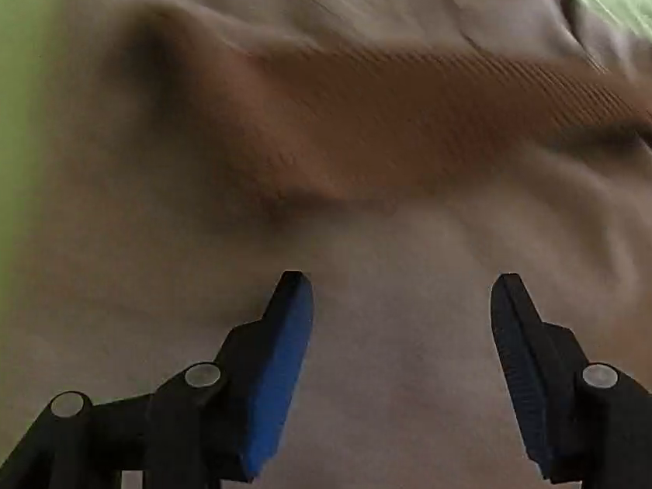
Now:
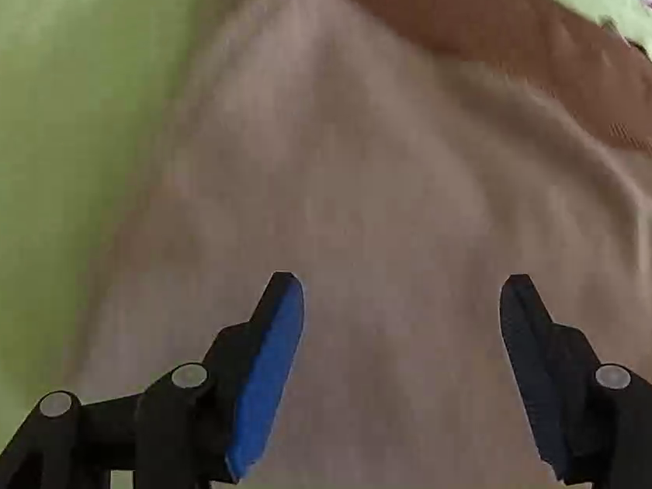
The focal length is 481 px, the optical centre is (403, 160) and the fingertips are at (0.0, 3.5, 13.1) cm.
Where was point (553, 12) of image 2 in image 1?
out of view
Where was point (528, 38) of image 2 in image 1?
[436, 21]
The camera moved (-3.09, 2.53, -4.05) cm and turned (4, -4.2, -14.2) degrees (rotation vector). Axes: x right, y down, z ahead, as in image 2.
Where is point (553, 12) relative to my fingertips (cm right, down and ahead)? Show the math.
Same point in image 1: out of view, so can't triangulate
Depth ≈ 30.3 cm
Right of the camera ≈ 10.1 cm
Down from the camera ≈ -10.1 cm
From the fingertips = (right, down, depth) - fingertips = (10.1, -10.1, 30.3) - (0.0, 3.5, 13.1) = (10.1, -13.6, 17.2) cm
Is that point where the fingertips would close? no
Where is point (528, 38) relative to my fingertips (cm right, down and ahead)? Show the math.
Same point in image 1: (436, 21)
Lens distortion: too large to triangulate
Depth ≈ 27.8 cm
Right of the camera ≈ 7.6 cm
Down from the camera ≈ -7.4 cm
From the fingertips = (right, down, depth) - fingertips = (7.6, -7.4, 27.8) - (0.0, 3.5, 13.1) = (7.6, -10.9, 14.7) cm
Is that point where the fingertips would close? no
